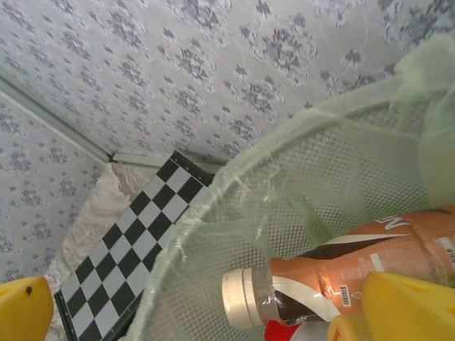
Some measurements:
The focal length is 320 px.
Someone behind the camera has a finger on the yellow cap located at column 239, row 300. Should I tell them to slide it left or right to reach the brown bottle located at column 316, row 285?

Right.

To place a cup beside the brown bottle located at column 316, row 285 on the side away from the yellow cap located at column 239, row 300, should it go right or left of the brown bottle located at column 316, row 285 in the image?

Right.

